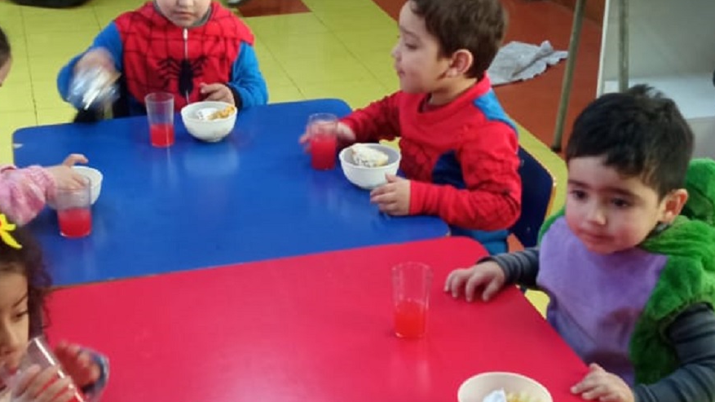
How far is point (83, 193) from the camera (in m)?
2.047
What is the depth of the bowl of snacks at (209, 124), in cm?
233.6
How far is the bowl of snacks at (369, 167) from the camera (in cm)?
213.3
